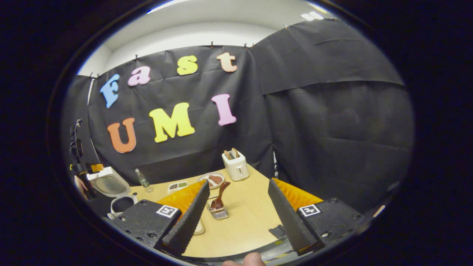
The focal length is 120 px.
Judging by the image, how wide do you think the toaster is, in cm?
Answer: 14 cm or so.
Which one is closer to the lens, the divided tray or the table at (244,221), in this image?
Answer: Should be the table.
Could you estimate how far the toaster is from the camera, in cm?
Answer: About 69 cm.
